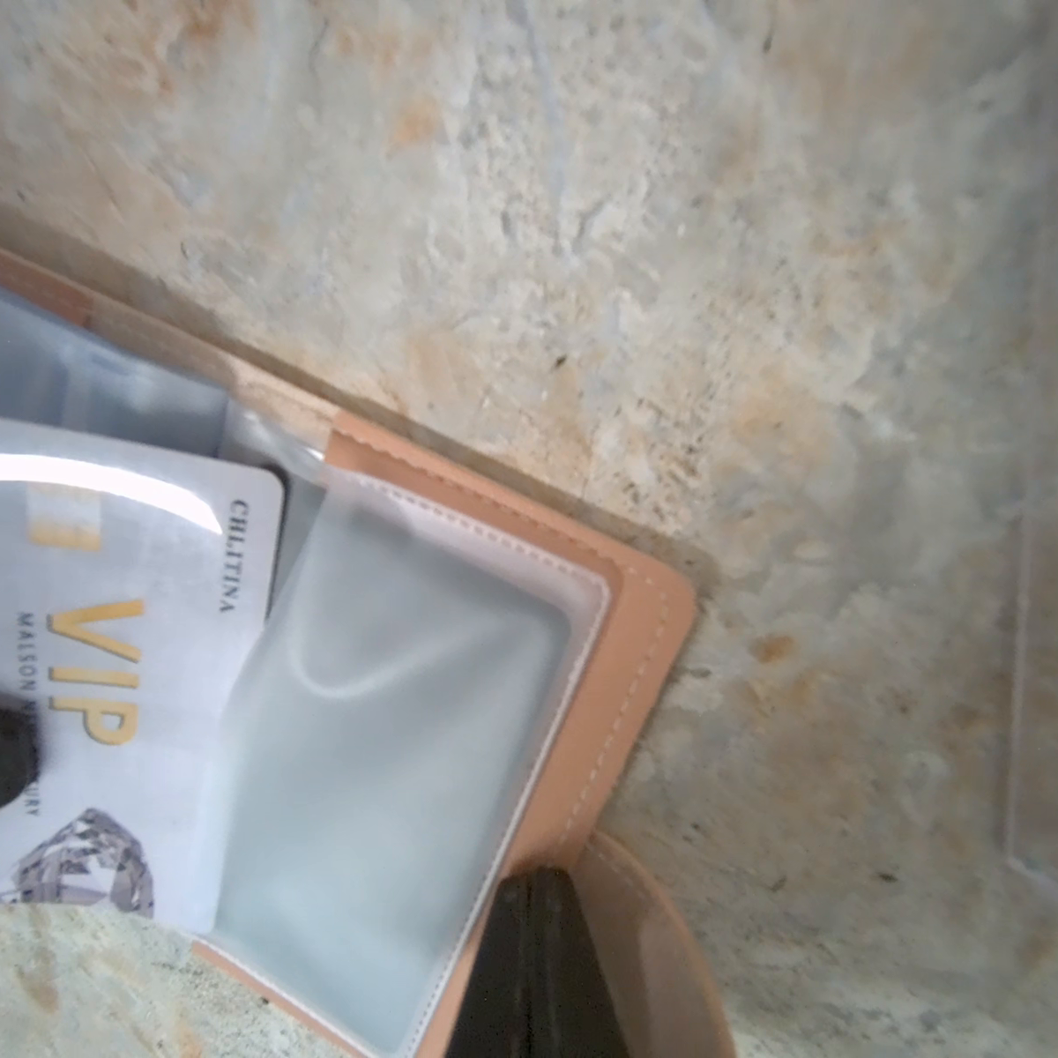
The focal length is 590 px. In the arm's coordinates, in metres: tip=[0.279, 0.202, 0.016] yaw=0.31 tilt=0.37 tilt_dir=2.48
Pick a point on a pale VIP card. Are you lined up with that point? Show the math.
Pale VIP card: at (18, 586)
Spot straight below the gripper: (548, 871)
Error right in the image ≈ -0.077 m
Error up in the image ≈ 0.047 m
Image right, in the arm's axes = (cos(yaw), sin(yaw)) = (cos(0.31), sin(0.31)) = (0.952, 0.305)
Image up, in the arm's axes = (-sin(yaw), cos(yaw)) = (-0.305, 0.952)
Move = error right × image right + error up × image up = -0.077 × (0.952, 0.305) + 0.047 × (-0.305, 0.952) = (-0.088, 0.021) m
New position = tip + move = (0.279, 0.202) + (-0.088, 0.021) = (0.191, 0.223) m
Distance to move = √((-0.088)² + 0.021²) = 0.090 m
Lined up (within 0.02 m)? 0.090 ≥ 0.02, so no
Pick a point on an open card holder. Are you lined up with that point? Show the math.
Open card holder: at (631, 661)
Spot straight below the gripper: (548, 871)
Error right in the image ≈ 0.014 m
Error up in the image ≈ 0.037 m
Image right, in the arm's axes = (cos(yaw), sin(yaw)) = (cos(0.31), sin(0.31)) = (0.952, 0.305)
Image up, in the arm's axes = (-sin(yaw), cos(yaw)) = (-0.305, 0.952)
Move = error right × image right + error up × image up = 0.014 × (0.952, 0.305) + 0.037 × (-0.305, 0.952) = (0.002, 0.039) m
New position = tip + move = (0.279, 0.202) + (0.002, 0.039) = (0.281, 0.241) m
Distance to move = √(0.002² + 0.039²) = 0.039 m
Lined up (within 0.02 m)? 0.039 ≥ 0.02, so no
